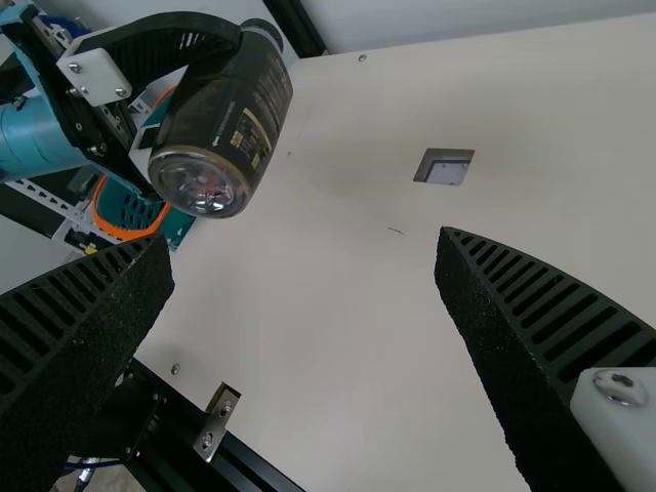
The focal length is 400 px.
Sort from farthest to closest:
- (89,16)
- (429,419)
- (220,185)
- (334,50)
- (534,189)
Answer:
(89,16) > (334,50) > (534,189) > (429,419) > (220,185)

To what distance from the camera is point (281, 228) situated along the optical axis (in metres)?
0.570

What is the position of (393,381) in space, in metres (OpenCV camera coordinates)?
(0.062, 0.132, 0.389)

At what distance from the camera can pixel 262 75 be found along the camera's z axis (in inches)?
10.57

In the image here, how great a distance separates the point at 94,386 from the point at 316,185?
1.666ft

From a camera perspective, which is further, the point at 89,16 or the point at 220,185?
the point at 89,16

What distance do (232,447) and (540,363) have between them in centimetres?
45.3

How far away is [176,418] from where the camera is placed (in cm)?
50.7

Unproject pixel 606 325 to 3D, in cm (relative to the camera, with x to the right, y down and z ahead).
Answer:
(5.0, 1.4, 7.1)

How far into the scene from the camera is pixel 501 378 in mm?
82

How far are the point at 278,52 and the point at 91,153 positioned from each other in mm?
159

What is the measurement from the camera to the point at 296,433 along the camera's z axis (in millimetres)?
412

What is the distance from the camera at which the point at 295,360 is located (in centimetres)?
45.5

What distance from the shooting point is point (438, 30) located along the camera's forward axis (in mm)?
626

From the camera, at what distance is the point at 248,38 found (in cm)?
27.2

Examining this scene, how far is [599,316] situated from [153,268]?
0.102 metres

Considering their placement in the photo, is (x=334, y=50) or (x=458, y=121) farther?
(x=334, y=50)

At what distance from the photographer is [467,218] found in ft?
1.415

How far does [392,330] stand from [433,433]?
0.103 m

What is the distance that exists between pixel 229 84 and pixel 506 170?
1.039 feet

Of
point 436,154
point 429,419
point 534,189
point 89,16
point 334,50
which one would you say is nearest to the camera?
point 429,419

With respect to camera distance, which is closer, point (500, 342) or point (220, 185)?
point (500, 342)

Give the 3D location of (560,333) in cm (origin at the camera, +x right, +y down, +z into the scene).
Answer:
(4.2, 1.6, 7.3)
